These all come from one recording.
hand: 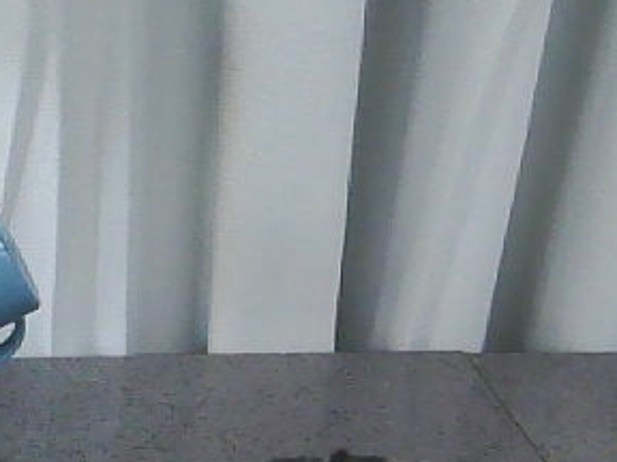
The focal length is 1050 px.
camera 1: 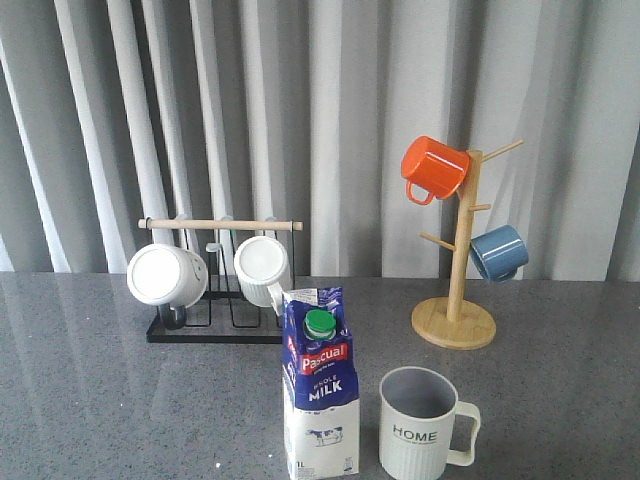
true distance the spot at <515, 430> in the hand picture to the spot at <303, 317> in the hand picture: 170 mm
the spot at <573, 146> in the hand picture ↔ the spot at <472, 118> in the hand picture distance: 111 mm
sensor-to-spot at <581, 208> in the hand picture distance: 802 mm
